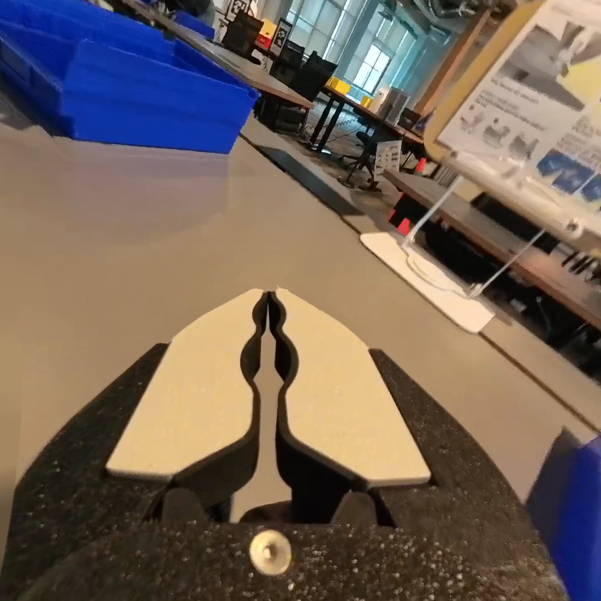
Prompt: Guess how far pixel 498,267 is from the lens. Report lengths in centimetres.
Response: Along the camera's viewing axis, pixel 498,267 is 179.5 cm out.

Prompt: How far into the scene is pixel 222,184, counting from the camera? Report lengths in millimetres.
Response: The estimated depth of pixel 222,184 from the camera is 476 mm.

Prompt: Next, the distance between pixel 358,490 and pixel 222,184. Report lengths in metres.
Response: Measured in 3D, the distance from pixel 358,490 to pixel 222,184 is 0.475 m.

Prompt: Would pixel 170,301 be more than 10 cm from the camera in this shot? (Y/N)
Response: Y

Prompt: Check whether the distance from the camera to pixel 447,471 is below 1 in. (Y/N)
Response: N

